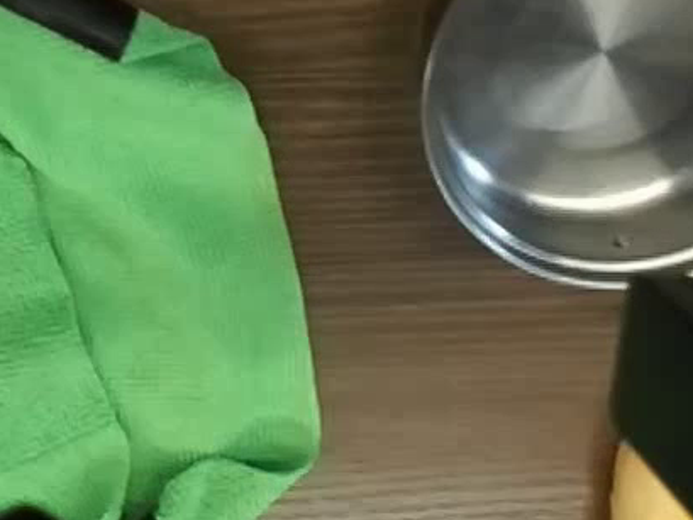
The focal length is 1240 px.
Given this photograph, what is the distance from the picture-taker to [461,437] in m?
0.37

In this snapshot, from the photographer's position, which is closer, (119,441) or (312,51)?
(312,51)

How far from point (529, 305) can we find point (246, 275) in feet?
0.26

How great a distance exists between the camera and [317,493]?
377mm

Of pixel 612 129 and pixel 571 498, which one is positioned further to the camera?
pixel 571 498

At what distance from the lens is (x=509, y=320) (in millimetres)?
359

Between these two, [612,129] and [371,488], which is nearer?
[612,129]

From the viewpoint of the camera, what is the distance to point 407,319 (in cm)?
35.5

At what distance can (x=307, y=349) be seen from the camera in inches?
13.84

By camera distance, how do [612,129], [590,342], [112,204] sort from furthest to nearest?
[590,342] → [612,129] → [112,204]

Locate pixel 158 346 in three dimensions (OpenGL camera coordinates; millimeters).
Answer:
(-51, -24, -341)

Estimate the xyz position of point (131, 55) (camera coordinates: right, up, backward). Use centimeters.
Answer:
(-5.2, 5.0, -29.8)

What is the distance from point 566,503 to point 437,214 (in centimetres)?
10.2

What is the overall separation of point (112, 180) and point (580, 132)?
0.12m

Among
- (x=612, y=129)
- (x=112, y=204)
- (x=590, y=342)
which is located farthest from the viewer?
(x=590, y=342)

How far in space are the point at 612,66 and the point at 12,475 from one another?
7.58 inches

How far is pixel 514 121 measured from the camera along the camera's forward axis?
13.06 inches

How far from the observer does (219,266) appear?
1.081ft

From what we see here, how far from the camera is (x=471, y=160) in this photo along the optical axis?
1.093 ft

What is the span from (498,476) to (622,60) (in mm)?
126

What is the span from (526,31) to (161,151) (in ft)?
0.31

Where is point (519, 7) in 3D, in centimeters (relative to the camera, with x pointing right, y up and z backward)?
(4.1, 6.2, -31.9)

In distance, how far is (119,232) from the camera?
319 millimetres
